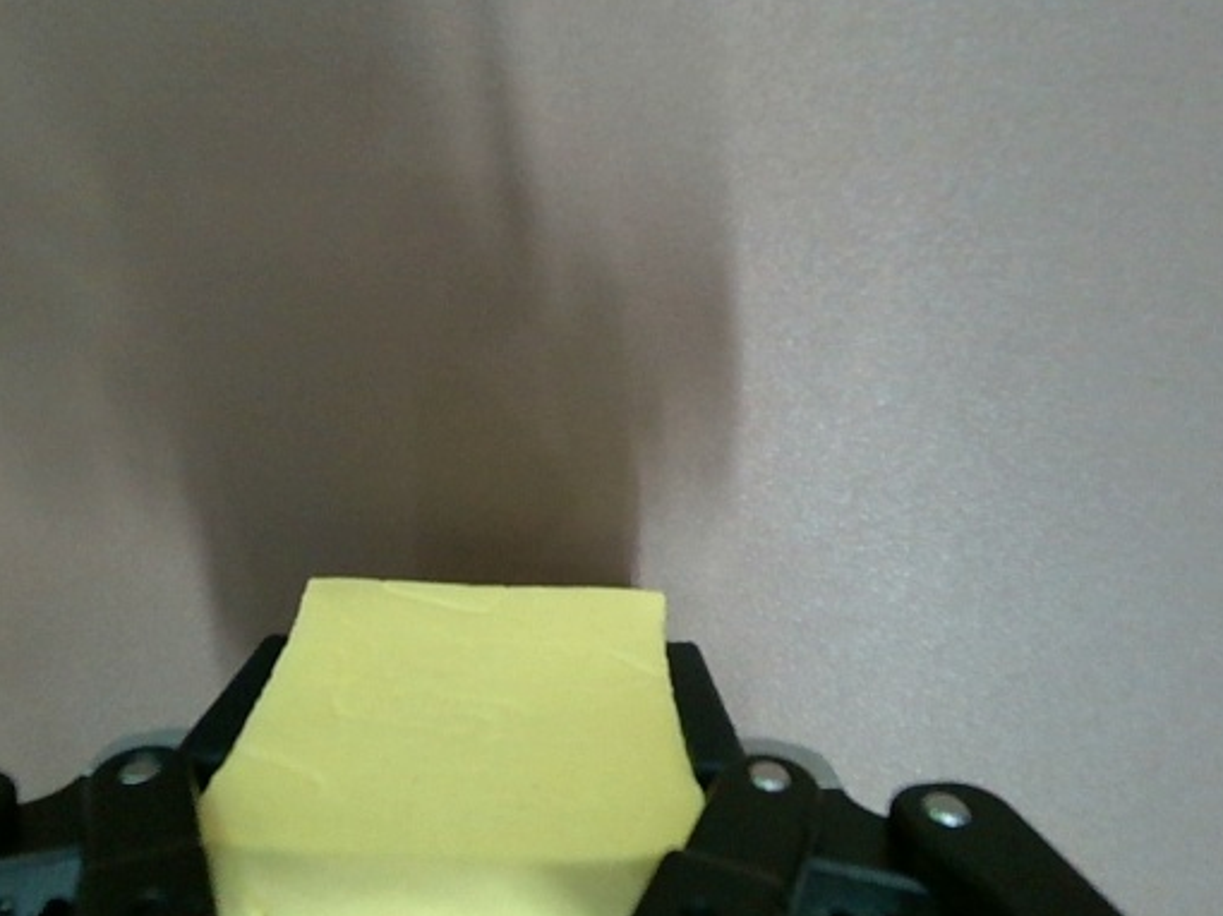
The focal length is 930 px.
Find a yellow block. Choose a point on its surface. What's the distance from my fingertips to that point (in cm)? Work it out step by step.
Where the fingertips would meet: pixel (481, 714), depth ≈ 16.4 cm
Yellow block: pixel (461, 754), depth ≈ 12.2 cm
Forward = object depth - fingertip depth = 12.2 - 16.4 = -4.2 cm
Right of the fingertips ≈ 0.0 cm
Down from the fingertips ≈ -1.1 cm
Distance = √(forward² + right² + down²) = √((-4.2)² + 0.0² + (-1.1)²) = 4.3 cm
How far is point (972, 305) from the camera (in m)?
0.154
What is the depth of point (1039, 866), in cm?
9.6
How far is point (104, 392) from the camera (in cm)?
16.9
